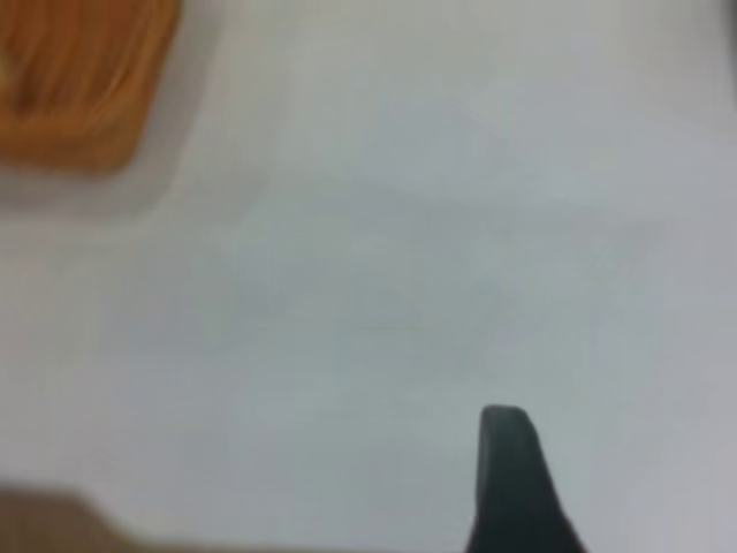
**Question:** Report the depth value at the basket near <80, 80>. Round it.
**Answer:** 49 cm

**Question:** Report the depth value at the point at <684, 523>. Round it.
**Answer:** 40 cm

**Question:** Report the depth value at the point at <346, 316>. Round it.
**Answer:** 45 cm

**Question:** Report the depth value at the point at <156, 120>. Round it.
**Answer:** 50 cm

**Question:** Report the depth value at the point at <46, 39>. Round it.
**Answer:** 49 cm

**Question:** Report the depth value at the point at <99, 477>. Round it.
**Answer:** 40 cm

